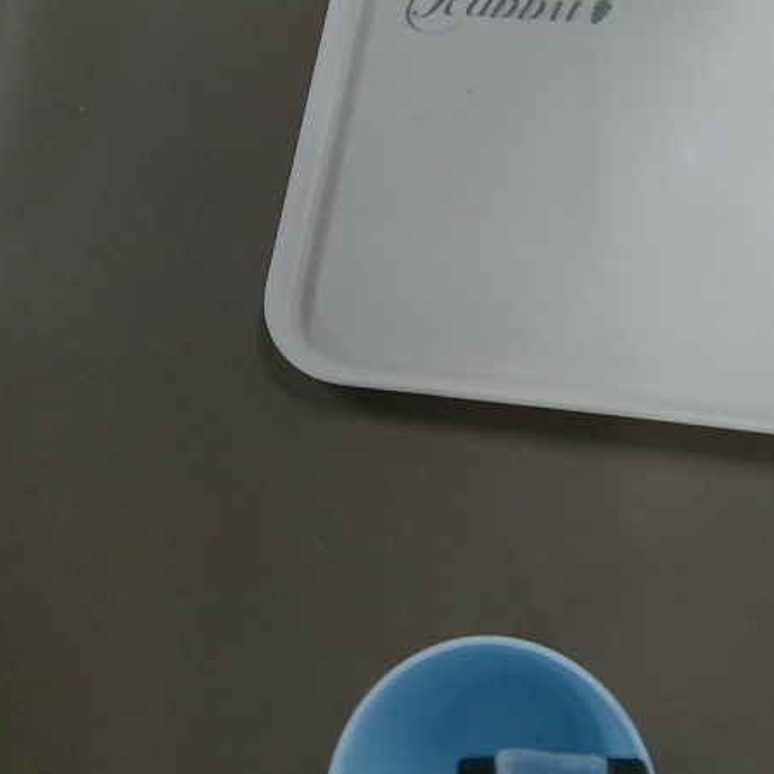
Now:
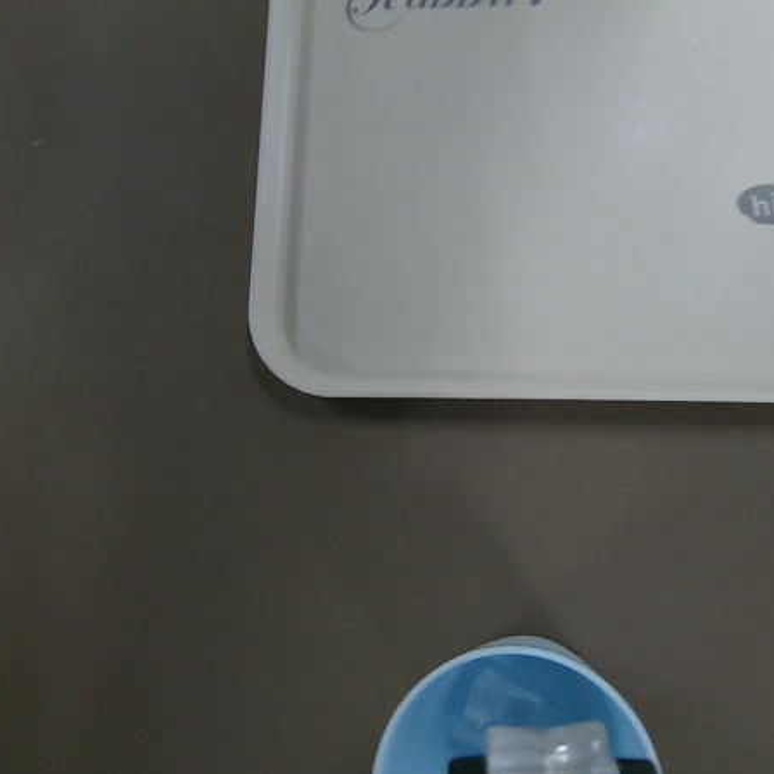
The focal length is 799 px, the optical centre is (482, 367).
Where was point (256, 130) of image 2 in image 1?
[300, 116]
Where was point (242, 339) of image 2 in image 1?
[255, 319]
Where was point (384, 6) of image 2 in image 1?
[444, 11]
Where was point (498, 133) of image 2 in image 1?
[544, 142]
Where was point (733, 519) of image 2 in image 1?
[757, 562]
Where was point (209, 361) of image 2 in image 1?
[219, 338]
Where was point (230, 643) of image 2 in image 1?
[196, 637]
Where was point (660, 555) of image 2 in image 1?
[674, 593]
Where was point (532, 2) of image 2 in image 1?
[593, 20]
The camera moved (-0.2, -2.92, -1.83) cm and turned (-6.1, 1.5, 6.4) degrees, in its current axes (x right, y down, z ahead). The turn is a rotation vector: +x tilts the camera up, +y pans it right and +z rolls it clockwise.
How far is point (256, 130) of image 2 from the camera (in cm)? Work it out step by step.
In image 1: (300, 116)
Lens distortion: small
Without the rotation = (300, 116) rotated by (6.1, -1.5, -6.4) degrees = (237, 41)
Disparity in y = 41 − 130 = -89 px
Pixels from centre = 41 − 367 = -326 px
Depth = (focal length × move down − pixels from centre × move ahead) ÷ disparity = (799 × (-2.92) − (-326) × (-1.83)) ÷ (-89) = (-2333.08 − 596.58) ÷ (-89) = -2929.66 ÷ (-89) = 32.9 cm
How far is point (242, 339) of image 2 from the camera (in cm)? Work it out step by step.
In image 1: (255, 319)
Lens distortion: small
Without the rotation = (255, 319) rotated by (6.1, -1.5, -6.4) degrees = (221, 260)
Disparity in y = 260 − 339 = -79 px
Pixels from centre = 260 − 367 = -107 px
Depth = (focal length × move down − pixels from centre × move ahead) ÷ disparity = (799 × (-2.92) − (-107) × (-1.83)) ÷ (-79) = (-2333.08 − 195.81) ÷ (-79) = -2528.89 ÷ (-79) = 32.0 cm
